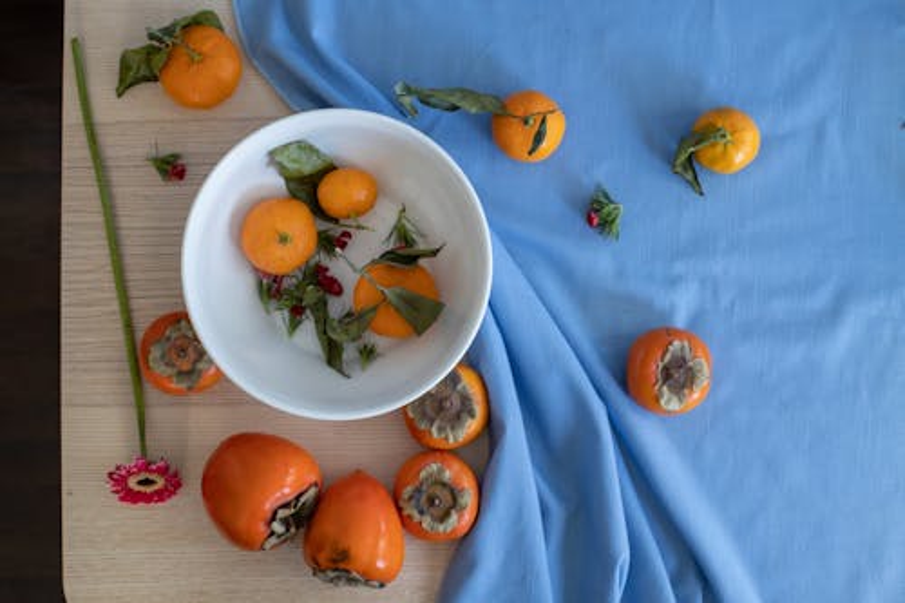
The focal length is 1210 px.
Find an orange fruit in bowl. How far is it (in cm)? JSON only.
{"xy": [384, 308], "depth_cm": 94.6}
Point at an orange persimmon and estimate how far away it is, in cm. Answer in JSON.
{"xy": [355, 533], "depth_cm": 90.8}
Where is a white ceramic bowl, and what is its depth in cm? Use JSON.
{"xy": [299, 355], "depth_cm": 96.4}
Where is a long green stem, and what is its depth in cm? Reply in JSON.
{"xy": [111, 248], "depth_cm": 96.6}
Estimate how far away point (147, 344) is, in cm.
94.8
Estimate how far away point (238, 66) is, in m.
0.968
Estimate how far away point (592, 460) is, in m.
0.984
